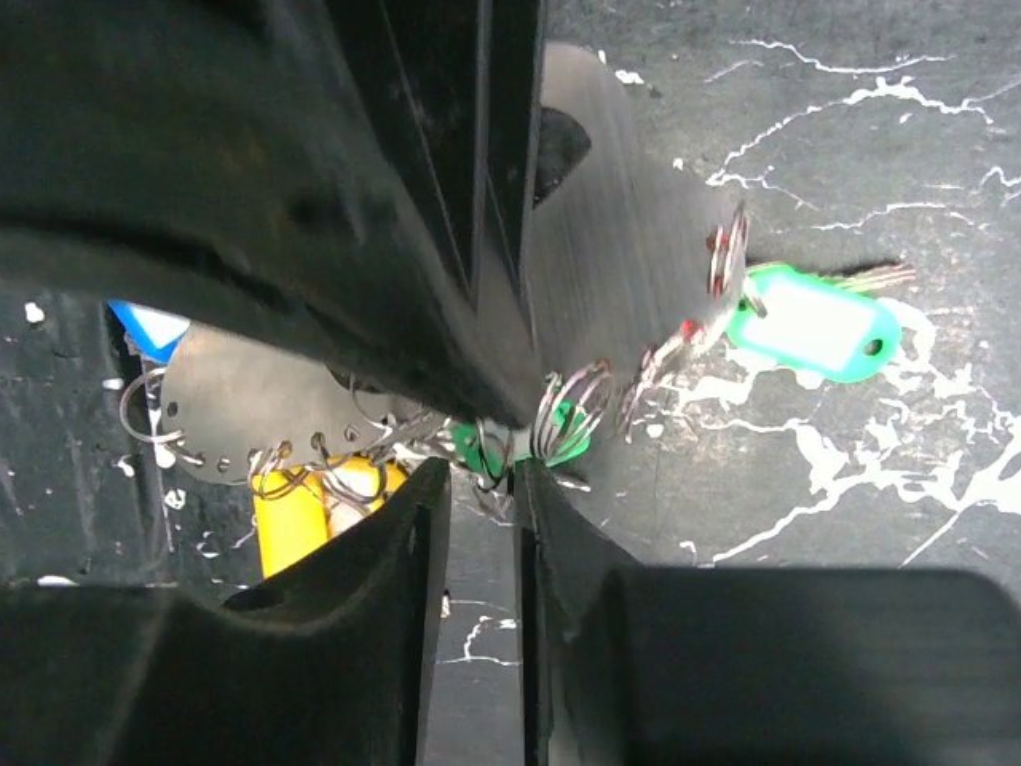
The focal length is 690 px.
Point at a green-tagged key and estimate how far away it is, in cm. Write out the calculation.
Location: (830, 334)
Edges: (801, 369), (832, 284)
Apparent size = √((832 - 801)² + (369 - 284)²) = 90 px
Real size ≈ 2.2 cm
Distance from the camera = focal length · real size / apparent size = 690 · 2.2 / 90 = 16.9 cm
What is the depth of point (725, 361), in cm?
18.2
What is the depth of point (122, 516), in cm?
21.3
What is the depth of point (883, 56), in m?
0.162
